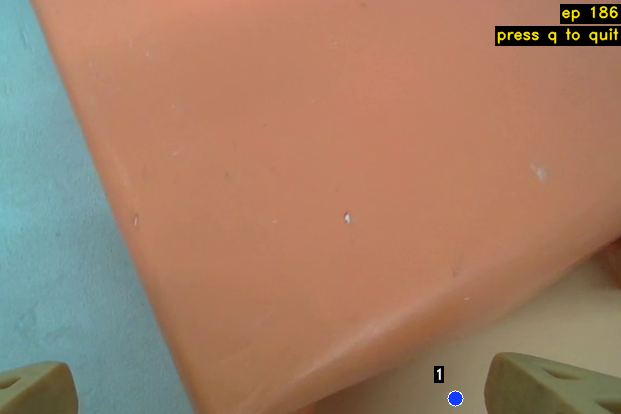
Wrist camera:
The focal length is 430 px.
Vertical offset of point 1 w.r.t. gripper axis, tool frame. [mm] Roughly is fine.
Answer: down 41 mm
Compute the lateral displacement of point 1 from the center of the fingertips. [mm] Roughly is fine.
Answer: right 57 mm
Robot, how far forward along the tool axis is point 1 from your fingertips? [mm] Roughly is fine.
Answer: 29 mm
